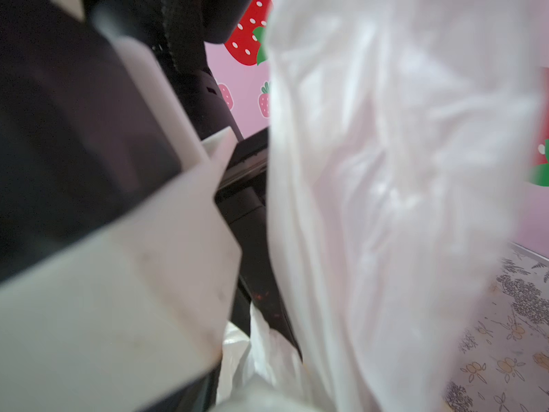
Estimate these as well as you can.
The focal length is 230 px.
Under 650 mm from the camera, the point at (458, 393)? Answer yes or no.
yes
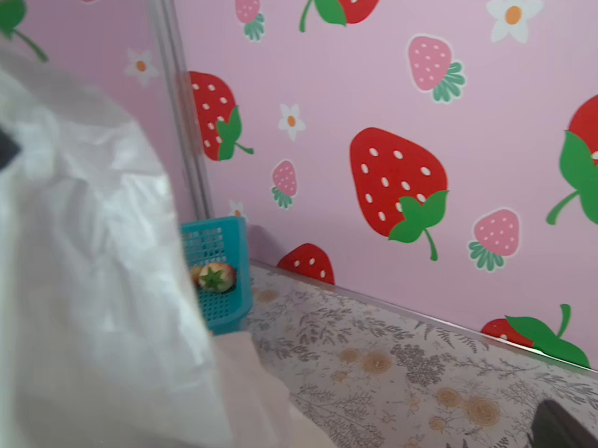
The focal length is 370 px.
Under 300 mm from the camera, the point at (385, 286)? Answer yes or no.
no
